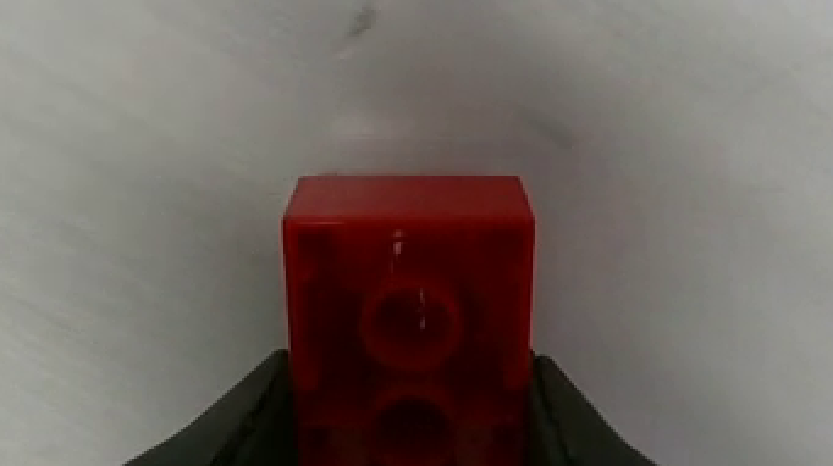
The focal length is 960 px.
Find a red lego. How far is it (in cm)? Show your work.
Location: (409, 267)
Opposite edges: (296, 398), (523, 398)
Size in pixels = 523 - 296 = 227 px
Physical size ≈ 3.0 cm
Depth = focal length · physical size / size in pixels = 960 · 3.0 / 227 = 12.7 cm
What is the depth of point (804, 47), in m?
0.140
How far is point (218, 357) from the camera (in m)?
0.154
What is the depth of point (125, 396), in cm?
15.6
